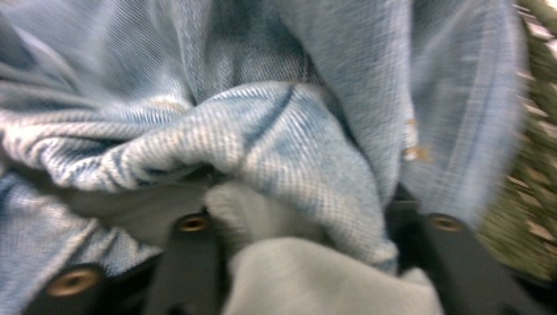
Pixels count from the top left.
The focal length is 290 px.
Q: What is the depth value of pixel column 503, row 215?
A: 148 mm
